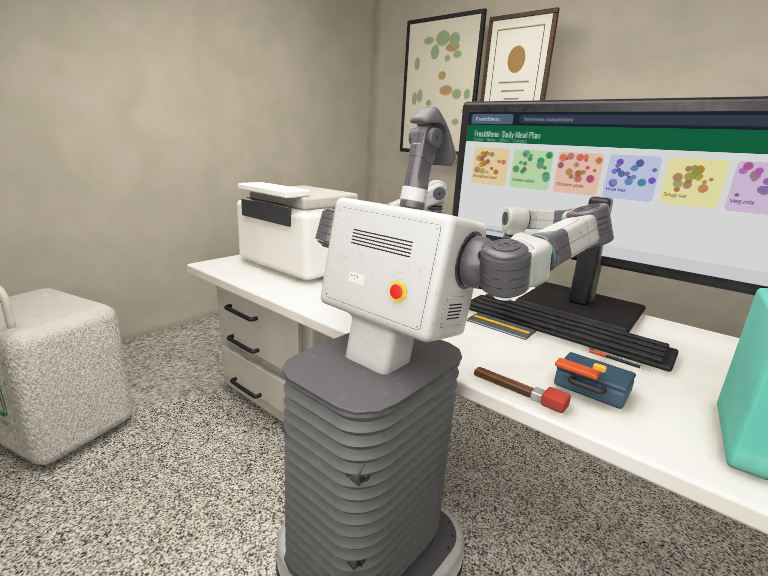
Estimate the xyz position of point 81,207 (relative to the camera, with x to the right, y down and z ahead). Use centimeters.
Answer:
(-181.1, -48.2, 253.0)

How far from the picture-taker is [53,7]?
2.219m

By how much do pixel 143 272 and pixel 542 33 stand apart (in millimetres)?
3122

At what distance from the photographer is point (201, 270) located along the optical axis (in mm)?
2047

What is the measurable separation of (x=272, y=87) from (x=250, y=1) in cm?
56.2

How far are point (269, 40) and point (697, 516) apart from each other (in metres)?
3.818

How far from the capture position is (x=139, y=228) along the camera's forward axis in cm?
280.8

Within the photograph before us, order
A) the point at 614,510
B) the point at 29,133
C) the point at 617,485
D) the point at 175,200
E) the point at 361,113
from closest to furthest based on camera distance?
1. the point at 614,510
2. the point at 617,485
3. the point at 29,133
4. the point at 175,200
5. the point at 361,113

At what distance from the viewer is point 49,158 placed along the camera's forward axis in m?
2.358

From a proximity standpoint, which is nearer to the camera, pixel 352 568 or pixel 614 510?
pixel 352 568

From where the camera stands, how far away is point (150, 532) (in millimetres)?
1532

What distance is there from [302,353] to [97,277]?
229.3 cm

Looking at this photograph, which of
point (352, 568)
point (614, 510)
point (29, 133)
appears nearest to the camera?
point (352, 568)

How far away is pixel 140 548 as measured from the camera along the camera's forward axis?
147.1 centimetres

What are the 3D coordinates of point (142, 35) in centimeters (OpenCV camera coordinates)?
(-146.0, -152.6, 255.5)

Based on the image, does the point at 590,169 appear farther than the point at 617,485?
No

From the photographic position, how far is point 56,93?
231.3cm

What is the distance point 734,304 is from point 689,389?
2.035 metres

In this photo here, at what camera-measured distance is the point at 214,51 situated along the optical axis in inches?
114.19

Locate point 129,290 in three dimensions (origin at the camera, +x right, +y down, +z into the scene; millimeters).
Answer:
(-1719, 17, 2855)

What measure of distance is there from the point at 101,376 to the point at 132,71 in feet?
6.060

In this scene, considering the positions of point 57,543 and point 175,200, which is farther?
point 175,200

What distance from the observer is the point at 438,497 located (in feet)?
3.992
